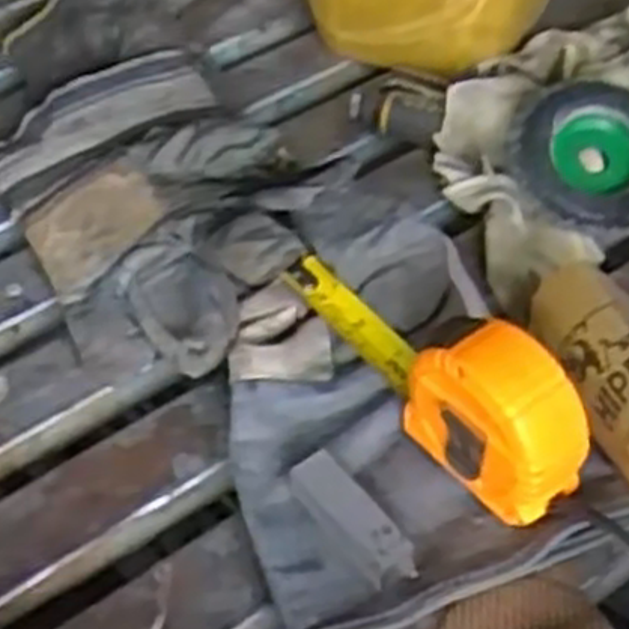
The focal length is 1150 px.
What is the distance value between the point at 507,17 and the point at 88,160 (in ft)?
0.86

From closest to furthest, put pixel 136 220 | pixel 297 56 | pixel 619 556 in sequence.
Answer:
pixel 619 556 < pixel 136 220 < pixel 297 56

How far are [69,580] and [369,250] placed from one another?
20.7 cm

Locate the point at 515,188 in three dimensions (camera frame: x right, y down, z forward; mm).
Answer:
(110, -69, 629)

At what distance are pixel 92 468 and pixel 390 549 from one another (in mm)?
152

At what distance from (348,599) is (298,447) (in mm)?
81

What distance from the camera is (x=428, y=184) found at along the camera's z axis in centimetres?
65.3

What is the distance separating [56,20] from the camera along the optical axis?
2.519 ft

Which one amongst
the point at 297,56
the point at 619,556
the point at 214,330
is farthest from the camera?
the point at 297,56

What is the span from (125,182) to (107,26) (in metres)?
0.15

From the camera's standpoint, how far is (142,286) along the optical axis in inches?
23.18

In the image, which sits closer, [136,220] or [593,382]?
[593,382]

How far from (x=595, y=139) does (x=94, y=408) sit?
0.30 metres

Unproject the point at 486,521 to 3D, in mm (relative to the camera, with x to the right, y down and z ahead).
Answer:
(75, 90, 498)

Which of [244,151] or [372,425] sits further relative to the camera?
[244,151]

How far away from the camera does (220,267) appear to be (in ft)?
1.79

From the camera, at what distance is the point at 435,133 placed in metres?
0.66

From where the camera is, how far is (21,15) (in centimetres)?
79.6

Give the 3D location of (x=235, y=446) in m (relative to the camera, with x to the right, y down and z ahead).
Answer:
(-0.036, 0.060, 0.523)

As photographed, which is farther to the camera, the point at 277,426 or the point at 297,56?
the point at 297,56

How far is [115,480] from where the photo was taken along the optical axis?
53.2 centimetres

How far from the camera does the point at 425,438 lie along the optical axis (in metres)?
0.52

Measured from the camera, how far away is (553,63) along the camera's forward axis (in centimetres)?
69.3
